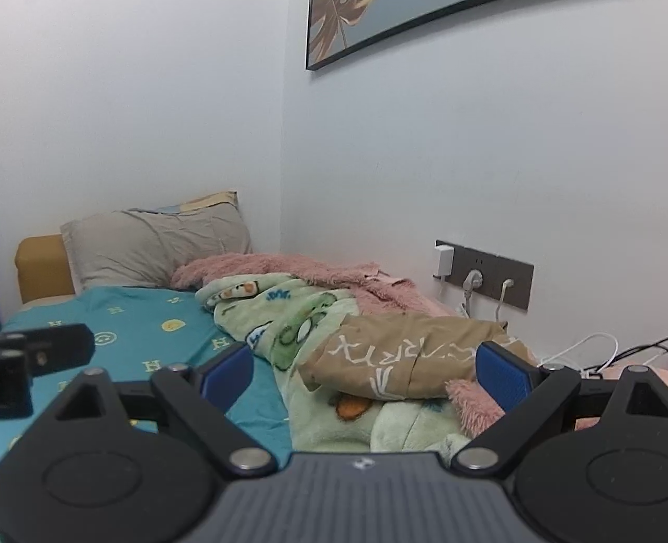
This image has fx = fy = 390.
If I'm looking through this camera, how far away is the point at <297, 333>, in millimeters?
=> 724 millimeters
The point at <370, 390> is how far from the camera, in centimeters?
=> 41.1 centimeters
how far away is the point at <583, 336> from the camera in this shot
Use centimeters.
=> 54.3 centimeters
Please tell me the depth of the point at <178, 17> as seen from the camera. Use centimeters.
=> 123.7 centimeters
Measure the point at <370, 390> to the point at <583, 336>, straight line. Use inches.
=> 15.5 inches
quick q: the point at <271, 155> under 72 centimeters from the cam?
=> no
